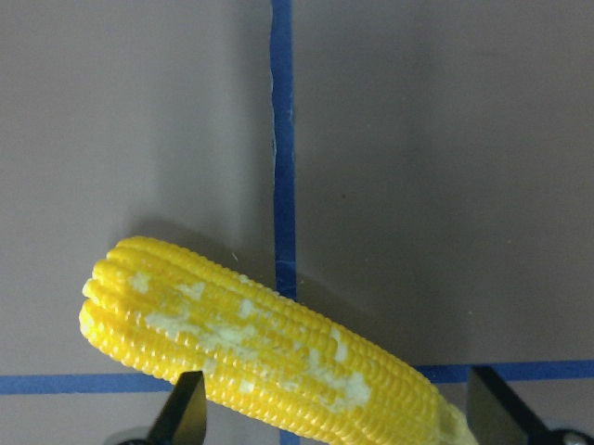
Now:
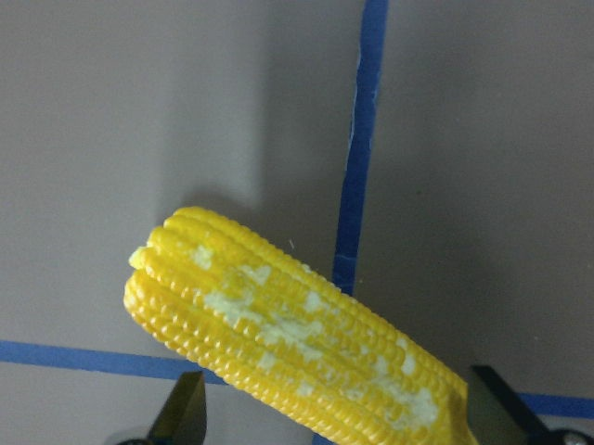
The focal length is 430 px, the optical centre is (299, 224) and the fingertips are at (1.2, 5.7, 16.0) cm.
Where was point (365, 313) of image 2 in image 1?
[300, 312]
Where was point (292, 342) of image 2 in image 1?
[229, 347]
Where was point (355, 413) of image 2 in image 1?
[294, 402]
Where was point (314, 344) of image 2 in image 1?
[249, 346]
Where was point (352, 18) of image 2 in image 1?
[261, 48]
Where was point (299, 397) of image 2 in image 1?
[243, 394]
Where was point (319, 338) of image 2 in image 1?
[252, 340]
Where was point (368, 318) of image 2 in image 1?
[303, 316]
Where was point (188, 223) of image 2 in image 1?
[127, 254]
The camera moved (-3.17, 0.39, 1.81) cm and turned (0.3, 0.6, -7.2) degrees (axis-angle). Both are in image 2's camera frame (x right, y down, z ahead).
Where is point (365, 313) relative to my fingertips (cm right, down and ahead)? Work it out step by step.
In image 1: (300, 312)
Lens distortion: small
With the camera's turn undone = (300, 312) rotated by (-0.3, -0.6, 7.2) degrees = (284, 314)
Disparity in x = 284 - 365 = -81 px
Pixels from centre = 284 - 299 = -15 px
Depth = (focal length × move right - pixels from centre × move ahead) / disparity = (430 × (-3.17) - (-15) × 1.81) / (-81) = (-1363.1 - (-27.15)) / (-81) = -1335.95 / (-81) = 16.5 cm
Right of the camera = (x - centre x) × depth / focal length = (365 - 299) × 16.5 / 430 = 2.5 cm
Down from the camera = (y - centre y) × depth / focal length = (313 - 224) × 16.5 / 430 = 3.4 cm
Offset = (right, down, depth) - fingertips = (2.5, 3.4, 16.5) - (1.2, 5.7, 16.0) = (1.3, -2.3, 0.5) cm
Is that point where the fingertips would close? no
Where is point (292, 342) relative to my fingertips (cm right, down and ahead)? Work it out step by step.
In image 1: (229, 347)
Lens distortion: small
With the camera's turn undone = (229, 347) rotated by (-0.3, -0.6, 7.2) degrees = (209, 340)
Disparity in x = 209 - 292 = -83 px
Pixels from centre = 209 - 299 = -90 px
Depth = (focal length × move right - pixels from centre × move ahead) / disparity = (430 × (-3.17) - (-90) × 1.81) / (-83) = (-1363.1 - (-162.9)) / (-83) = -1200.2 / (-83) = 14.5 cm
Right of the camera = (x - centre x) × depth / focal length = (292 - 299) × 14.5 / 430 = -0.2 cm
Down from the camera = (y - centre y) × depth / focal length = (342 - 224) × 14.5 / 430 = 4.0 cm
Offset = (right, down, depth) - fingertips = (-0.2, 4.0, 14.5) - (1.2, 5.7, 16.0) = (-1.4, -1.7, -1.5) cm
Is that point where the fingertips would close? no
